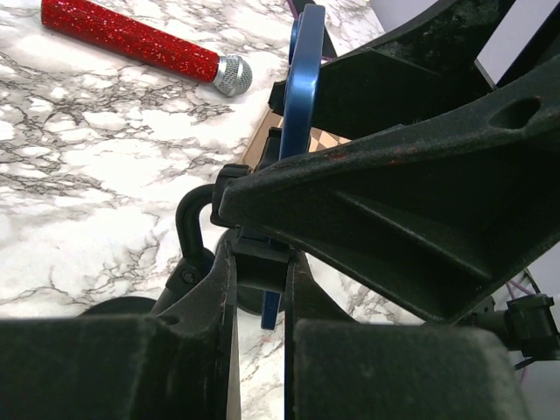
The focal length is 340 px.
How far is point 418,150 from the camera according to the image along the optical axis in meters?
0.079

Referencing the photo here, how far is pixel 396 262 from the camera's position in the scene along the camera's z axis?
109mm

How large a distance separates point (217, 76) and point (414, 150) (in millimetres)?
400

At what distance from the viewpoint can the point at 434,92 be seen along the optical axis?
0.150m

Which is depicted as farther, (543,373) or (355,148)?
(543,373)

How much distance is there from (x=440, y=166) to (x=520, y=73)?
80 millimetres

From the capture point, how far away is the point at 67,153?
32.4 centimetres

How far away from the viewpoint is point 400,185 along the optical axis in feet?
0.295

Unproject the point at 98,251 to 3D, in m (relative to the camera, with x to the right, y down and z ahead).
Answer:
(-0.166, 0.034, 0.307)

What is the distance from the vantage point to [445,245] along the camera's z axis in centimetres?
9.4

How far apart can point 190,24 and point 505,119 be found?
0.509m

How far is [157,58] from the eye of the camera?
0.398 m

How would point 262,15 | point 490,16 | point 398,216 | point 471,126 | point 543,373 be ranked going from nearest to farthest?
point 471,126
point 398,216
point 490,16
point 262,15
point 543,373

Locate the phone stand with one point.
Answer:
(191, 229)

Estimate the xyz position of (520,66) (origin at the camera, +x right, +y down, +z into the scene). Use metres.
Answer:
(0.091, -0.057, 0.129)

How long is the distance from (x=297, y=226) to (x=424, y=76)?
0.093 metres

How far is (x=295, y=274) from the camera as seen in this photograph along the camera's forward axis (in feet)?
0.361

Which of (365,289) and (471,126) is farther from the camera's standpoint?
(365,289)
